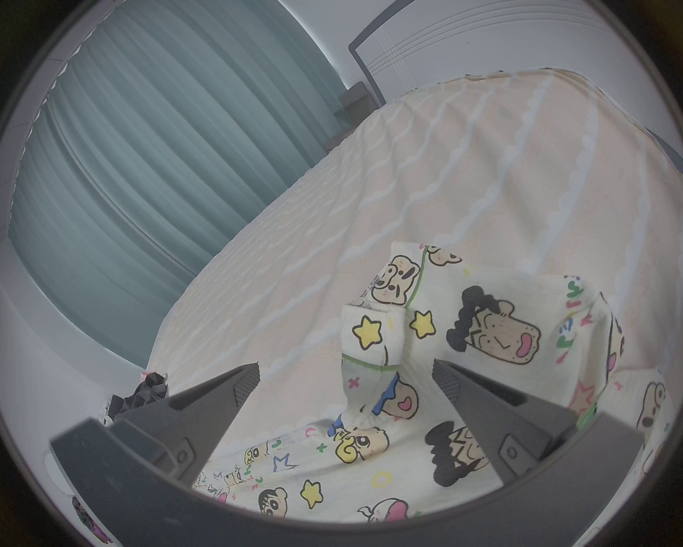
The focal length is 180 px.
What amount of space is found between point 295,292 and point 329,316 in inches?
3.43

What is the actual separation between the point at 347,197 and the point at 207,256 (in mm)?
1303

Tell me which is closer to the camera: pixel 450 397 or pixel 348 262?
pixel 450 397

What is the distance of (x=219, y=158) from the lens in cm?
90.7

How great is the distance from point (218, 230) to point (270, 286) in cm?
115.0

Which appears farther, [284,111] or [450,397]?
[284,111]

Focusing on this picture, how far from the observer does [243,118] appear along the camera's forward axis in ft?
2.736

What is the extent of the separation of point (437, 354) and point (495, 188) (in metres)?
0.177

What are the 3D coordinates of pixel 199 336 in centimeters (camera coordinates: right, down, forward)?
(-36.4, 16.1, 38.7)

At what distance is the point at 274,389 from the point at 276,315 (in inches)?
4.05

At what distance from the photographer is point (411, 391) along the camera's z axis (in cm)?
9.7

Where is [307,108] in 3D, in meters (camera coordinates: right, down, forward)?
(-0.225, -1.097, 0.958)

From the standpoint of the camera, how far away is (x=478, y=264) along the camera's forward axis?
0.130m

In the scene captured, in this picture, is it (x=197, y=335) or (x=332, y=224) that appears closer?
(x=332, y=224)

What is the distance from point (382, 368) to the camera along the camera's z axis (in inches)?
4.25

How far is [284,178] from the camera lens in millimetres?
1140

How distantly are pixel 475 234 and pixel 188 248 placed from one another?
5.109ft

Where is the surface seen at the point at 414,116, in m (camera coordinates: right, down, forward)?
(0.141, -0.300, 0.272)

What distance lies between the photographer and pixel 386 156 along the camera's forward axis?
1.031ft

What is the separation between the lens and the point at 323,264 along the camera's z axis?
10.25 inches

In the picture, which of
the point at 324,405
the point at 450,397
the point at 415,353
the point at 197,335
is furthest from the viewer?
the point at 197,335

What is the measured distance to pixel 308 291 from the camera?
9.54 inches

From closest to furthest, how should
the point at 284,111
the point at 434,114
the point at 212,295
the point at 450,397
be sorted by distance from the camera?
the point at 450,397, the point at 434,114, the point at 212,295, the point at 284,111
